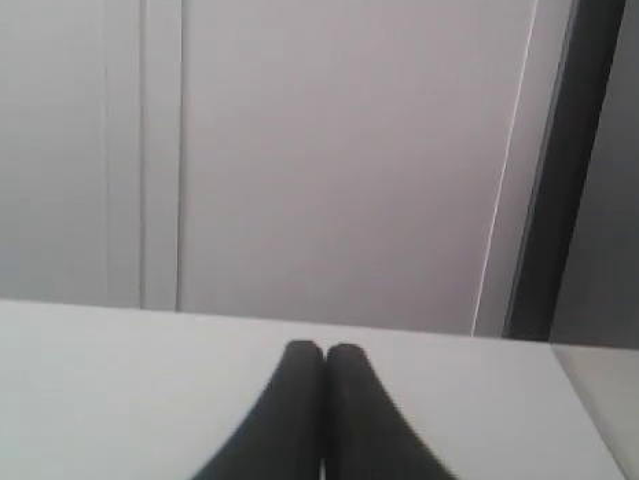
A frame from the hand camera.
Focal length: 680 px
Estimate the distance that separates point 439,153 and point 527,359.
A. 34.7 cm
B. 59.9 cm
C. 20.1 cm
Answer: A
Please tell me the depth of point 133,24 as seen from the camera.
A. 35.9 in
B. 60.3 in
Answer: A
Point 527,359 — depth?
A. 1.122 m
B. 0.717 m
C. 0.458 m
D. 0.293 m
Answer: B
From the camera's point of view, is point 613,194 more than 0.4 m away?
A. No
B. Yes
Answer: B
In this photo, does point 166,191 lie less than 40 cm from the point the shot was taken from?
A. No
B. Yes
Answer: A
